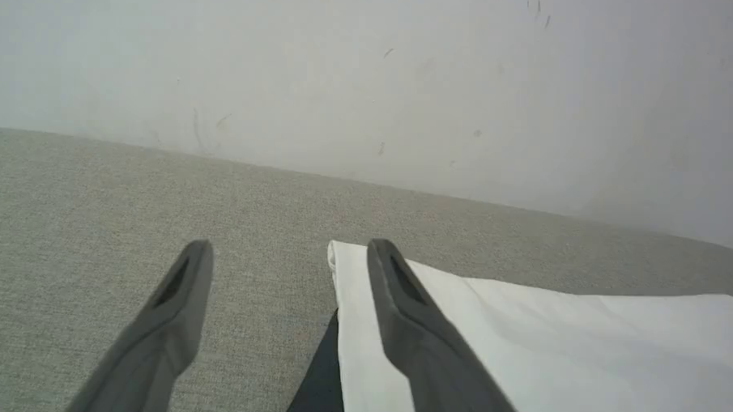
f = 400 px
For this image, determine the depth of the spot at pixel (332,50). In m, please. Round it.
0.50 metres

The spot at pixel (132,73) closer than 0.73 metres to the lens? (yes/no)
yes

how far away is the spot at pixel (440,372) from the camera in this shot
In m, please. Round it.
0.07 metres

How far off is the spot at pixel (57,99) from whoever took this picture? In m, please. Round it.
0.48 metres

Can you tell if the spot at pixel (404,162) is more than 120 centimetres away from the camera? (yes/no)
no

